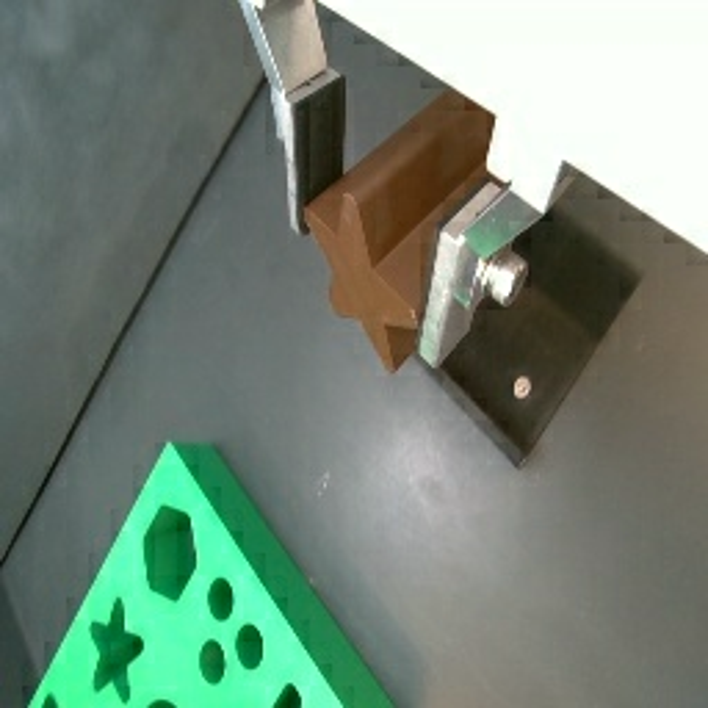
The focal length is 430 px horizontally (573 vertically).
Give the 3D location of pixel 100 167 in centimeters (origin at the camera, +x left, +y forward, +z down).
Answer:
(21.6, 37.8, -12.6)

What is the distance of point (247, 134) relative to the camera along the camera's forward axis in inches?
15.78

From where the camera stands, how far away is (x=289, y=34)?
0.130 m

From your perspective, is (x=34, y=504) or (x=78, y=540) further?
(x=34, y=504)

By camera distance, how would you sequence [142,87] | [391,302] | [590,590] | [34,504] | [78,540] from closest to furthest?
1. [391,302]
2. [590,590]
3. [142,87]
4. [78,540]
5. [34,504]

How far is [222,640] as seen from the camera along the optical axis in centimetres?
29.3

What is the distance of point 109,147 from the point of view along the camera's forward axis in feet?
1.233

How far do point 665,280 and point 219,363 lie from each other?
332 mm

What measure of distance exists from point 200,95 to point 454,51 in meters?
0.362

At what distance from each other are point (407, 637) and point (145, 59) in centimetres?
40.3

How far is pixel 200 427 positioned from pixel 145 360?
0.085m

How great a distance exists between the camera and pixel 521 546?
0.277 m

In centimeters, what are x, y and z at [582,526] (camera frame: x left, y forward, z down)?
(-14.6, 26.6, 7.9)

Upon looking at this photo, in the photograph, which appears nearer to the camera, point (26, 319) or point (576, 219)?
point (576, 219)

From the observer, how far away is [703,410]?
9.84 inches

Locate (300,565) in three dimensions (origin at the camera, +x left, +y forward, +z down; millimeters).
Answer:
(35, 332, 120)

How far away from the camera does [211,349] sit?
38.8 cm

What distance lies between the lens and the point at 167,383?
40.2 cm

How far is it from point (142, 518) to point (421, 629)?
21.6cm

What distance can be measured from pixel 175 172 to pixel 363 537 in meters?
0.294

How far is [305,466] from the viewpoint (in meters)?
0.340

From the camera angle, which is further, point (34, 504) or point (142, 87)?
point (34, 504)

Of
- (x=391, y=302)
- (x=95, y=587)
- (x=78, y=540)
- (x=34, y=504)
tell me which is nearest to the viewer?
(x=391, y=302)
